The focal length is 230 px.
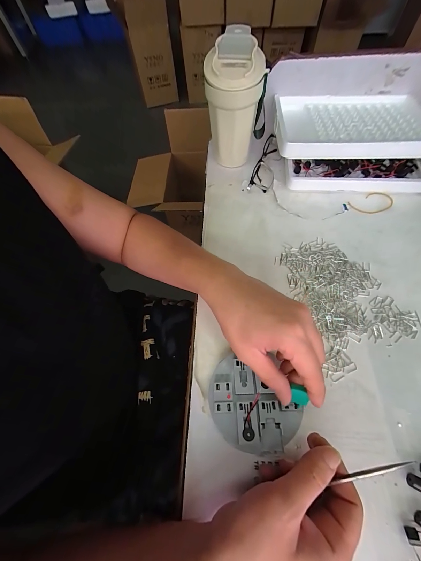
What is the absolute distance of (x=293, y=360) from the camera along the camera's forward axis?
19.9 cm

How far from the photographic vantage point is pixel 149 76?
1662mm

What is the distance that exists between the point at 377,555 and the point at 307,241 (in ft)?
1.14

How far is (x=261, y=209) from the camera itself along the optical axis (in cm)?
40.4

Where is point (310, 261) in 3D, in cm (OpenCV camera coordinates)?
(15.0, -2.9, 35.0)

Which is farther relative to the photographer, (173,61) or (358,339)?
(173,61)

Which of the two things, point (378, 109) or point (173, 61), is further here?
point (173, 61)

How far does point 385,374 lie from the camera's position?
10.91 inches

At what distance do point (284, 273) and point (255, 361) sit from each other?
0.17 meters

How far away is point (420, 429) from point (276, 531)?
0.20 meters

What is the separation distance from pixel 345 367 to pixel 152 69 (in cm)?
217.1

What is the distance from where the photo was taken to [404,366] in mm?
280

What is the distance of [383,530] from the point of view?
21.6 centimetres

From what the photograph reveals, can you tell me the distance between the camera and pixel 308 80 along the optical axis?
43.1 centimetres

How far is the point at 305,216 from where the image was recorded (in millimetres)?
396

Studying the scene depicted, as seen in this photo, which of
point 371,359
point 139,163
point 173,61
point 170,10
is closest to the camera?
point 371,359

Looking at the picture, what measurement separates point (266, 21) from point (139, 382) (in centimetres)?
218.8

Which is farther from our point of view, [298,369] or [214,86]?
[214,86]

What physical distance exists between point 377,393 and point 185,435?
0.733ft

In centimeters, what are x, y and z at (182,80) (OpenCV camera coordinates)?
(-19.7, -140.6, 163.4)

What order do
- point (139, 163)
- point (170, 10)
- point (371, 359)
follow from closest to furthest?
point (371, 359) → point (139, 163) → point (170, 10)

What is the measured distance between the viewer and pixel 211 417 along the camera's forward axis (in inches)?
10.44

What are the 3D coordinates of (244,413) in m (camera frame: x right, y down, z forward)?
(0.036, 0.141, 0.248)
